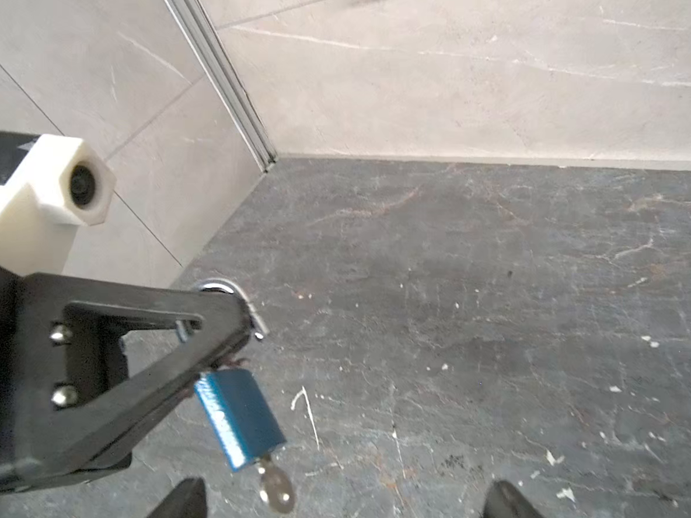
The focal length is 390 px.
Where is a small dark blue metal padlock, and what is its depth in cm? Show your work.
Position in the image: (248, 431)
Edges: (225, 452), (279, 427)
Apparent span = sqrt((279 - 225)^2 + (452 - 427)^2) = 60 px
Actual span: about 2.3 cm
Distance = focal length * actual span / apparent span = 390 * 2.3 / 60 = 14.9 cm
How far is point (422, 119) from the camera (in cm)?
59.4
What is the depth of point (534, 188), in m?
0.48
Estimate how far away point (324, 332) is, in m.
0.47
